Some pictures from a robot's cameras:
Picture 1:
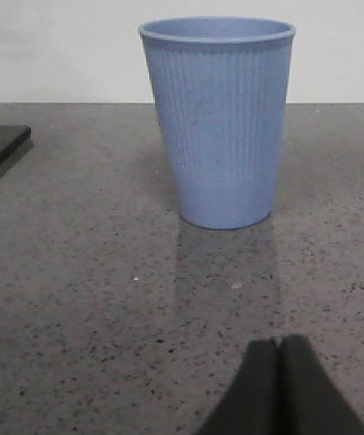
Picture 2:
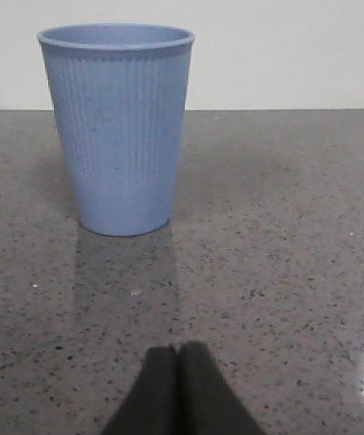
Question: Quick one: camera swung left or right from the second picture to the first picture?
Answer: Left.

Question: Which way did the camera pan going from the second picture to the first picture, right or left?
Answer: Left.

